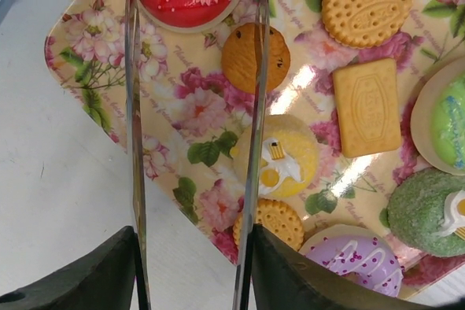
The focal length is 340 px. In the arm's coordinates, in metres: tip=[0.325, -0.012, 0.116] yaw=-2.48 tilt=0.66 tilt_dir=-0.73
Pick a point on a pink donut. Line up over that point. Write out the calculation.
Pink donut: pixel (345, 248)
Going straight down, the gripper lands at: (213, 185)
Gap right in the picture ≈ 0.086 m
Gap up in the picture ≈ -0.031 m
Picture right, in the arm's axes = (cos(yaw), sin(yaw)) = (cos(-2.48), sin(-2.48)) = (-0.789, -0.614)
Picture up, in the arm's axes = (-sin(yaw), cos(yaw)) = (0.614, -0.789)
Move = gap right * picture right + gap up * picture up = 0.086 * (-0.789, -0.614) + (-0.031) * (0.614, -0.789) = (-0.087, -0.028) m
New position = tip + move = (0.325, -0.012) + (-0.087, -0.028) = (0.238, -0.040) m
Length of the move = sqrt((-0.087)^2 + (-0.028)^2) = 0.091 m
Lined up already (within 0.02 m)? 0.091 >= 0.02, so no
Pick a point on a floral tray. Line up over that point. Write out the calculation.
Floral tray: pixel (452, 27)
Going straight down, the gripper lands at: (213, 185)
Gap right in the picture ≈ 0.141 m
Gap up in the picture ≈ 0.100 m
Picture right, in the arm's axes = (cos(yaw), sin(yaw)) = (cos(-2.48), sin(-2.48)) = (-0.789, -0.614)
Picture up, in the arm's axes = (-sin(yaw), cos(yaw)) = (0.614, -0.789)
Move = gap right * picture right + gap up * picture up = 0.141 * (-0.789, -0.614) + 0.100 * (0.614, -0.789) = (-0.050, -0.165) m
New position = tip + move = (0.325, -0.012) + (-0.050, -0.165) = (0.275, -0.177) m
Length of the move = sqrt((-0.050)^2 + (-0.165)^2) = 0.172 m
Lined up already (within 0.02 m)? 0.172 >= 0.02, so no
